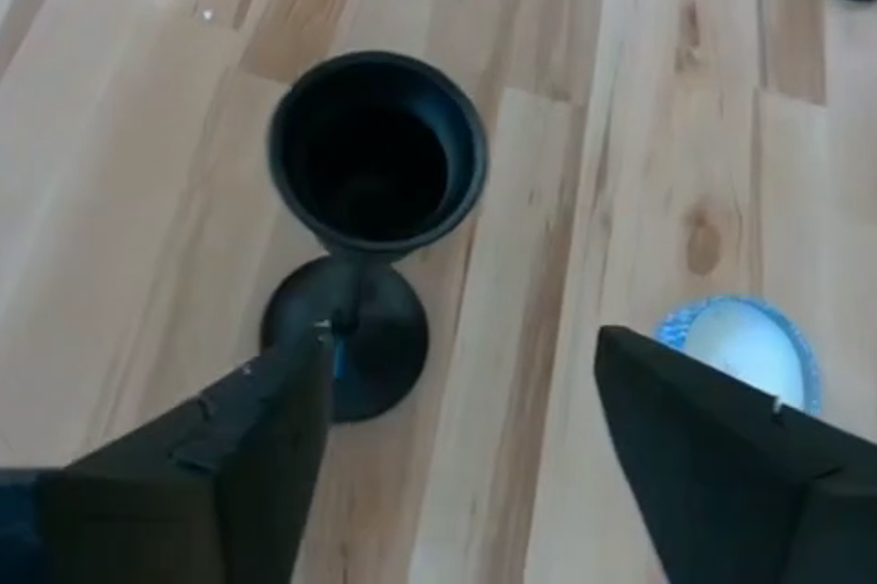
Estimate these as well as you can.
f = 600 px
Would the gripper's fingertips need to travel more than 0.02 meters in a straight line to reach the black round-cupped candle stick holder located at [375, 89]?
[A] Yes [B] No
Answer:
A
Which way should the gripper move sideways to get away from the patterned tealight cup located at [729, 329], left or right?
[A] right [B] left
Answer:
B
Is the patterned tealight cup positioned nearer to the camera than the black round-cupped candle stick holder located at [375, 89], or farther away from it? Choose closer or farther.
[A] closer [B] farther
Answer:
B
In the image, to move the black round-cupped candle stick holder located at [375, 89] to the patterned tealight cup, is the direction down or up?
[A] up [B] down
Answer:
B
